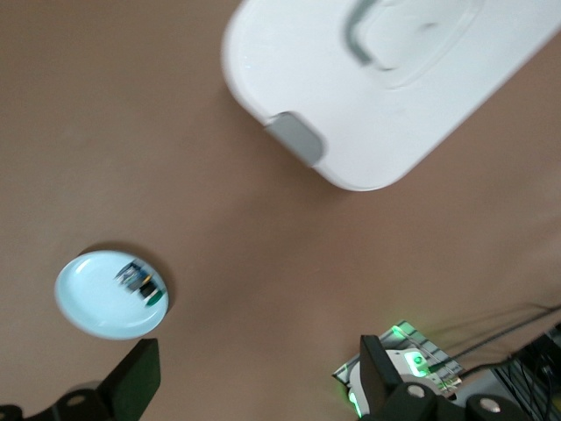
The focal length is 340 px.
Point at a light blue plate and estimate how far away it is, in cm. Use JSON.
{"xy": [92, 300], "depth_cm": 60.7}
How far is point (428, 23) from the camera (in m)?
0.316
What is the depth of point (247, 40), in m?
0.313
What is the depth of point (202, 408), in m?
0.740
